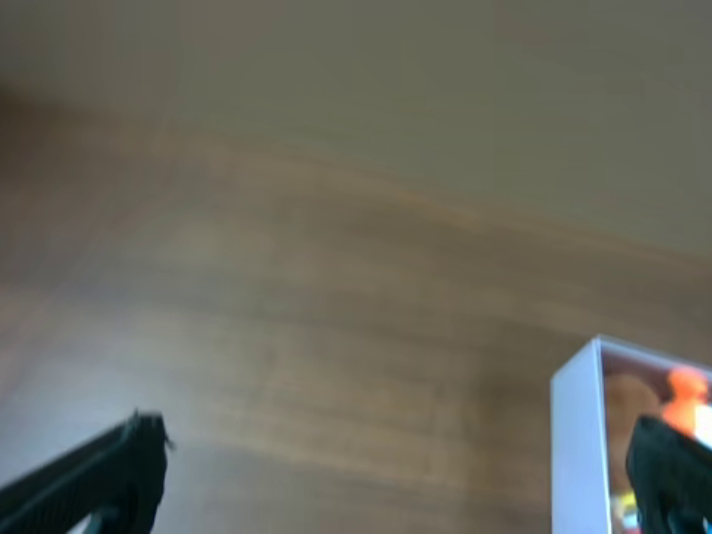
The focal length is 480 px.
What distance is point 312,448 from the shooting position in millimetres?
429

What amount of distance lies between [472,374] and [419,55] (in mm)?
344

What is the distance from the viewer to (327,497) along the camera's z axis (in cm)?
40.6

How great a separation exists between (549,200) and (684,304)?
224 millimetres

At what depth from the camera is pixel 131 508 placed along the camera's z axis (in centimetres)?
8.8

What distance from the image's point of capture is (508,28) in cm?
47.1

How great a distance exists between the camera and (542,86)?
1.671ft

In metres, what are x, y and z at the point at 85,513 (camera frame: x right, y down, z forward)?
(-0.041, 0.037, 0.076)

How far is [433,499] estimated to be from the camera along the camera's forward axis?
1.364 ft

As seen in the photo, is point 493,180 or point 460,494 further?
point 493,180

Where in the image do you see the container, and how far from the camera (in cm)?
(576, 444), 40.8 cm

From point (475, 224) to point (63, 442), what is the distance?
495mm

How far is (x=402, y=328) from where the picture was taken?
518mm

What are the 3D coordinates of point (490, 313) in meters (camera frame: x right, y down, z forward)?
(0.156, 0.054, 0.545)

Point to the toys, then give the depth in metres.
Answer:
(689,416), 0.399 metres

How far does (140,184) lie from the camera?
1.936 feet

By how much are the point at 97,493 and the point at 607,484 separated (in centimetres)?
38.0

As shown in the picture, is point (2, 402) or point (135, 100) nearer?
point (2, 402)

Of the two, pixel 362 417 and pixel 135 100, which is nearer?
pixel 362 417
